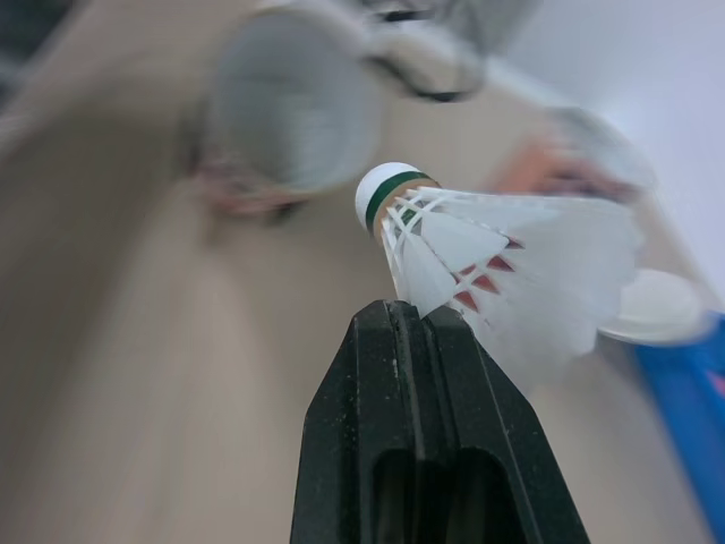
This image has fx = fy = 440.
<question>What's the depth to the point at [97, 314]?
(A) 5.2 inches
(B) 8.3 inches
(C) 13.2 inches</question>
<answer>B</answer>
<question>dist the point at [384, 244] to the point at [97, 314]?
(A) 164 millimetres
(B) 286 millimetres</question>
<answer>A</answer>
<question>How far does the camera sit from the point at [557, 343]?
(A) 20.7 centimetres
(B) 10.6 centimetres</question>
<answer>B</answer>
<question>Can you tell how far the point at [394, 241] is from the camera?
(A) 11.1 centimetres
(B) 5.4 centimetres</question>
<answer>A</answer>
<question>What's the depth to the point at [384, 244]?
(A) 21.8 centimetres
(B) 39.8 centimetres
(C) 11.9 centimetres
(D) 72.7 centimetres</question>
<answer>C</answer>
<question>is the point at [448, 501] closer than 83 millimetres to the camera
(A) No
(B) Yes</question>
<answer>B</answer>
